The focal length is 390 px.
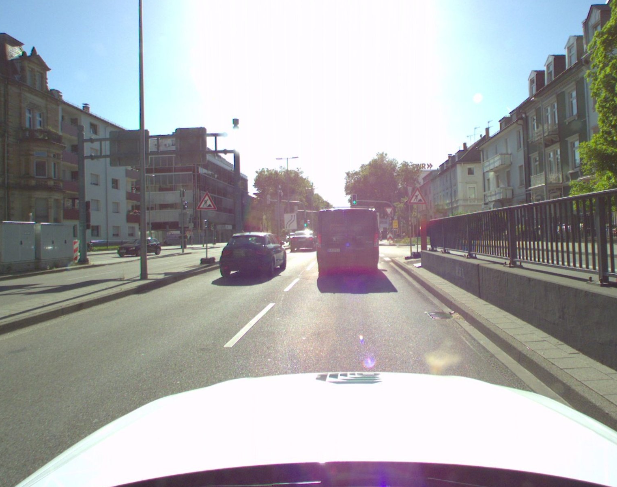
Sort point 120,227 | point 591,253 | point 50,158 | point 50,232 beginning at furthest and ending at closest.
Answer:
point 120,227 > point 50,158 > point 50,232 > point 591,253

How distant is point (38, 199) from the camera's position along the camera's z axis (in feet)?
116

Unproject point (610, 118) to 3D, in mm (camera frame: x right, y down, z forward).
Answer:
(10713, -4353, 12773)

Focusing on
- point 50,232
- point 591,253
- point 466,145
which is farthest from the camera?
point 466,145

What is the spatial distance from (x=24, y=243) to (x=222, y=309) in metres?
15.6

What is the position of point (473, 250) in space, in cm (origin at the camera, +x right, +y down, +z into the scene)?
(370, 17, 846)

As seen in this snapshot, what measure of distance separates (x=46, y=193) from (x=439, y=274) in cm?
3595

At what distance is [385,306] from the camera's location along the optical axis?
7.62 m

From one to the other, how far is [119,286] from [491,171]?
4294cm

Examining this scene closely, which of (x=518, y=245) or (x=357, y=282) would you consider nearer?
(x=518, y=245)

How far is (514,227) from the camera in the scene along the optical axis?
6.23m

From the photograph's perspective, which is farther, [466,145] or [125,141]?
[466,145]

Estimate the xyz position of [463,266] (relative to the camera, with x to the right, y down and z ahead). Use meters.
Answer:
(3.31, 0.48, 8.03)

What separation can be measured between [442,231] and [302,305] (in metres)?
5.50

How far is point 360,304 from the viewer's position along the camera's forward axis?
790cm

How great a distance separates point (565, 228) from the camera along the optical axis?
4.69 meters

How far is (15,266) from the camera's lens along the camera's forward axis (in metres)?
18.3

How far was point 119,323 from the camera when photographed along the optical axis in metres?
6.77

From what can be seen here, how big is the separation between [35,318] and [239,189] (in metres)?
15.0

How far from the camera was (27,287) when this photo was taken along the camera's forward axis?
13204 mm

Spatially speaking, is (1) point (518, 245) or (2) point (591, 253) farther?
(1) point (518, 245)

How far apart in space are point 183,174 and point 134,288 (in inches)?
2573

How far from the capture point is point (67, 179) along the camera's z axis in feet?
138
